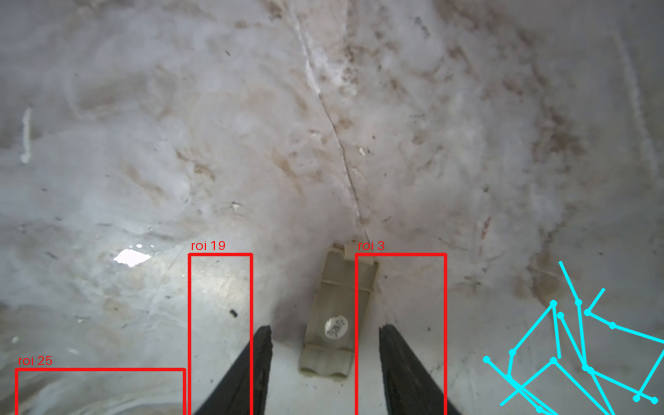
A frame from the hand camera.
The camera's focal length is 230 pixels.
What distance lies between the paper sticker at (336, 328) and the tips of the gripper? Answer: 8 mm.
